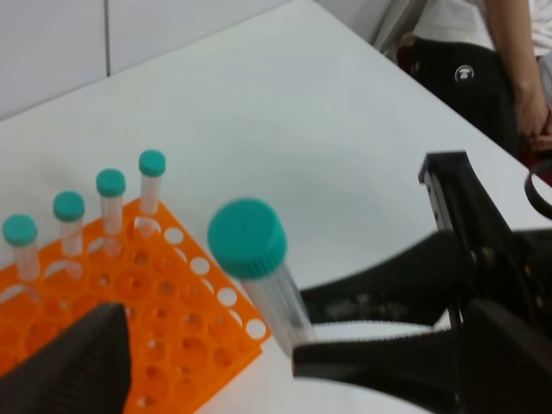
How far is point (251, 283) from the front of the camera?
0.138 m

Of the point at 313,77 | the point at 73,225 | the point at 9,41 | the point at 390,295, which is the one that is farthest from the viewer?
the point at 313,77

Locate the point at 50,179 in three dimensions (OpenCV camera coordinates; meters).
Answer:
(-0.212, -0.027, 0.487)

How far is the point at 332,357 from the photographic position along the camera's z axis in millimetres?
187

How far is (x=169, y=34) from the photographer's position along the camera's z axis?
56.7 centimetres

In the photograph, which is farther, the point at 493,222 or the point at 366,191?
the point at 366,191

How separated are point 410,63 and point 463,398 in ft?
3.166

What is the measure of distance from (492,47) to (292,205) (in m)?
0.579

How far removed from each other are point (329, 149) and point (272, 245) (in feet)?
1.525

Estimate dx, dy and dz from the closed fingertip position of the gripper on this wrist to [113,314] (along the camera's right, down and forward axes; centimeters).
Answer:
(-3.9, -0.8, -1.1)

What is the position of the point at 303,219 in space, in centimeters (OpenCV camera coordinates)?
(2.2, 1.1, 52.2)

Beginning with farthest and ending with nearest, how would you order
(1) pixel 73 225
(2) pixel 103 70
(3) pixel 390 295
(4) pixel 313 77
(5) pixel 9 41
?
(4) pixel 313 77
(2) pixel 103 70
(5) pixel 9 41
(1) pixel 73 225
(3) pixel 390 295

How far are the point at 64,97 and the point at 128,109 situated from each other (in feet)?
0.207

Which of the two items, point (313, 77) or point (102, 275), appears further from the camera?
point (313, 77)

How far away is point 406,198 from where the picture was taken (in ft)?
1.873

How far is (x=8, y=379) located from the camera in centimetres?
8.8

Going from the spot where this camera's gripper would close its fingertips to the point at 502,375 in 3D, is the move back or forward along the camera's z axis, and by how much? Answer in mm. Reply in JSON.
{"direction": "back", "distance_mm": 22}

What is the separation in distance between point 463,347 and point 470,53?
884 mm

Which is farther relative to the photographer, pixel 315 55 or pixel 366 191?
pixel 315 55

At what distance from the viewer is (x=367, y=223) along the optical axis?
0.539 metres

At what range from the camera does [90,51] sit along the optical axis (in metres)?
0.504

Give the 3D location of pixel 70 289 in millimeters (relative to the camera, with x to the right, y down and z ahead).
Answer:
(-159, 61, 398)

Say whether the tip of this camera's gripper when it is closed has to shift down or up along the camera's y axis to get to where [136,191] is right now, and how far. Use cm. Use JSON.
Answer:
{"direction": "up", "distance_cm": 4.6}

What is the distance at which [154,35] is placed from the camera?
1.809ft

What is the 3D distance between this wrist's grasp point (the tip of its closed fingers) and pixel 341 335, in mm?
367

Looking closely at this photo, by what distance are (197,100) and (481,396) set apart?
509 millimetres

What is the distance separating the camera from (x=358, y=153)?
0.592 metres
